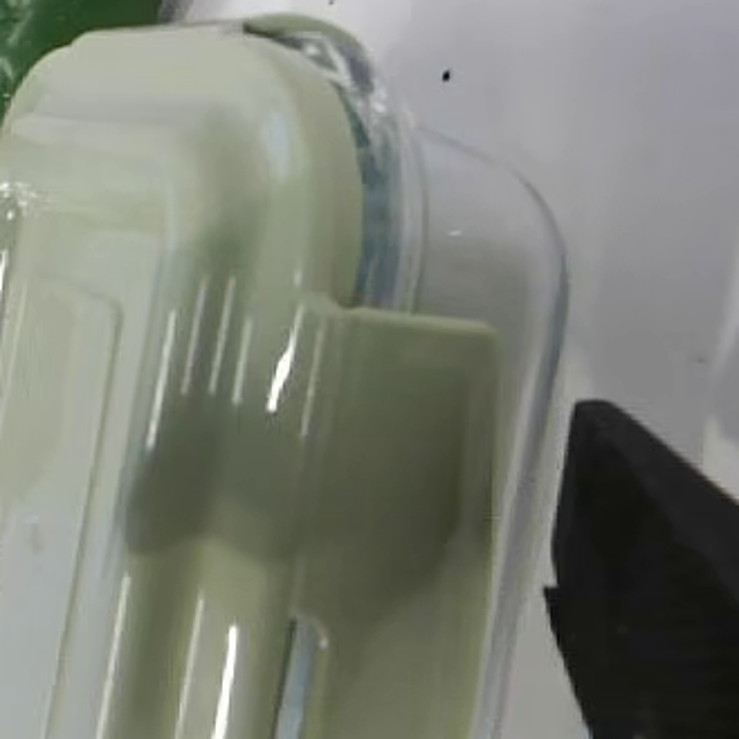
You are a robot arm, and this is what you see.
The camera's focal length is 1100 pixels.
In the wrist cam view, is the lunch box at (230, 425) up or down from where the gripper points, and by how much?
Looks like 5mm up.

